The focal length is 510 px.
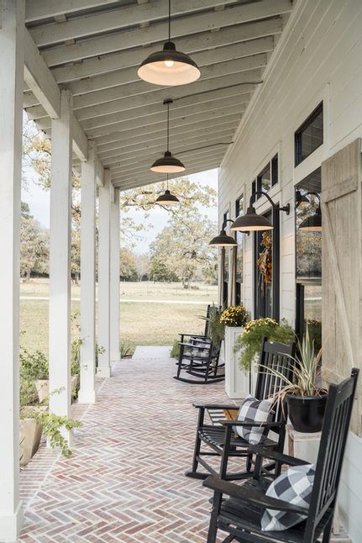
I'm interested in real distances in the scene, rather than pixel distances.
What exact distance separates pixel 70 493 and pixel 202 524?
3.29 ft

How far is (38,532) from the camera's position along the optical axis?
298cm

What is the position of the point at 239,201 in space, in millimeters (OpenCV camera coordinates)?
(969, -1156, 8484)

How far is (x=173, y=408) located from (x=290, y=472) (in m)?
3.83

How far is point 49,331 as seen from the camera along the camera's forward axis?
15.0ft

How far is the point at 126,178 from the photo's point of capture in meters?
9.20

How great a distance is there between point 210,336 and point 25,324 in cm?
678

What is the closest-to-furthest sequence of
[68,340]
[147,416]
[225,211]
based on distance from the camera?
[68,340] → [147,416] → [225,211]

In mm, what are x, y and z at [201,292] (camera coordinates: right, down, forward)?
(666, 679, 16312)

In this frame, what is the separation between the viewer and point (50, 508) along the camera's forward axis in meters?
3.33

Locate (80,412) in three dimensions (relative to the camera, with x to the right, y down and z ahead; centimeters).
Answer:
(-113, 158, 579)

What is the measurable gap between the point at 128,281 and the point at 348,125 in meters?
14.1

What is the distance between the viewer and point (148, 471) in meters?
4.00

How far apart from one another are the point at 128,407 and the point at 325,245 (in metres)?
3.63

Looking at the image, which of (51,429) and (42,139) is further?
(42,139)

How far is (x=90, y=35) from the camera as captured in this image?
4.00 m

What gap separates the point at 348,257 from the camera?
2.86 m

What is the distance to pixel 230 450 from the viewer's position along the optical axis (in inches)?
141

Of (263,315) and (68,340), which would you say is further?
(263,315)

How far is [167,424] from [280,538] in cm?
324

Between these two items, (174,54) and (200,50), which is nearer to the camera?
(174,54)

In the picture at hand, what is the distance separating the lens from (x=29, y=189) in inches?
494

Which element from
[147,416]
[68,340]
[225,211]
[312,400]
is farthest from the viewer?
[225,211]
